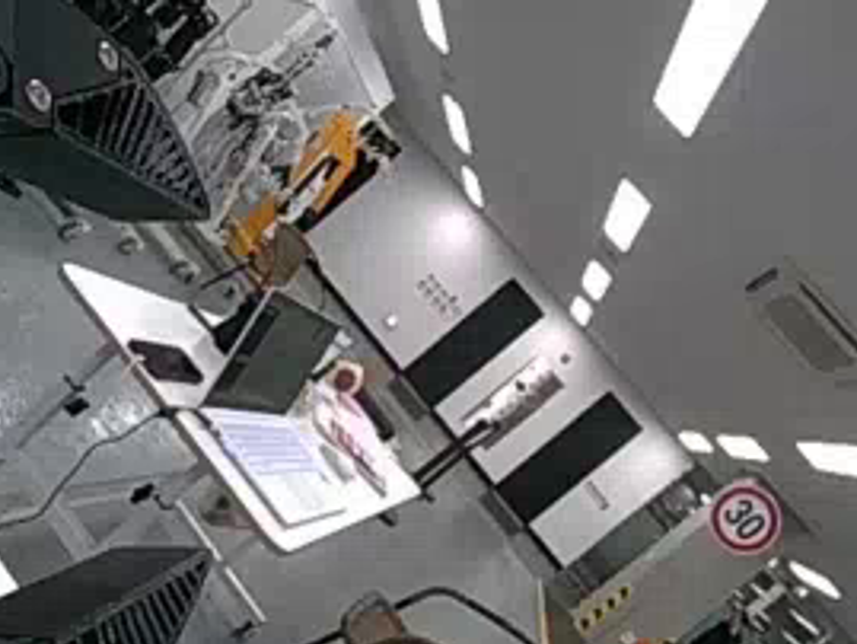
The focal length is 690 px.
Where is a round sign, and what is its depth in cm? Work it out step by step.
Pixel: (747, 518)
Edges: (745, 486), (745, 553)
Span in the image = 553 - 486 = 67 px
Real span ≈ 43.6 cm
Distance from the camera = focal length × real span / span in the image = 690 × 43.6 / 67 = 449.0 cm
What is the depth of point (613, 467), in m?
9.816
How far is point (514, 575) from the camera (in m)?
7.350
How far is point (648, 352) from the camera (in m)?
7.689
